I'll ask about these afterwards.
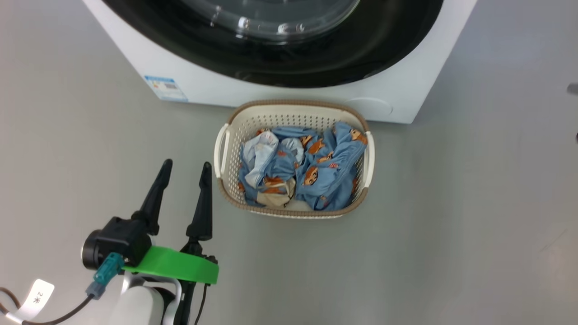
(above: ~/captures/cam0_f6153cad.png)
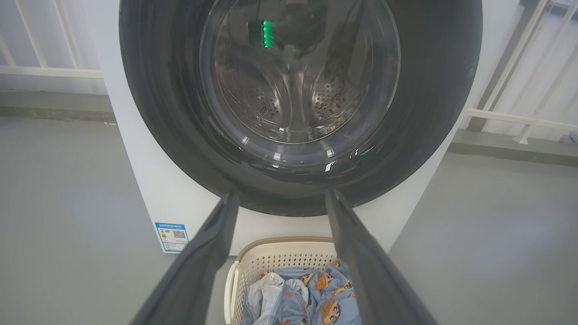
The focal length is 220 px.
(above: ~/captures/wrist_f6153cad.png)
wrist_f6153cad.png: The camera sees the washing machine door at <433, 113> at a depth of 31.8 cm.
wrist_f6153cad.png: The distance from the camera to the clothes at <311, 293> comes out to 46.2 cm.
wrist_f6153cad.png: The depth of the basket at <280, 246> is 48.5 cm.
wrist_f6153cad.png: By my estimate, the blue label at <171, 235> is 50.3 cm from the camera.
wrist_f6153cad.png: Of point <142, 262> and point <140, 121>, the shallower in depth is point <140, 121>.
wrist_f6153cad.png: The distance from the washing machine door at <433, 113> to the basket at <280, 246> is 38.1 cm.
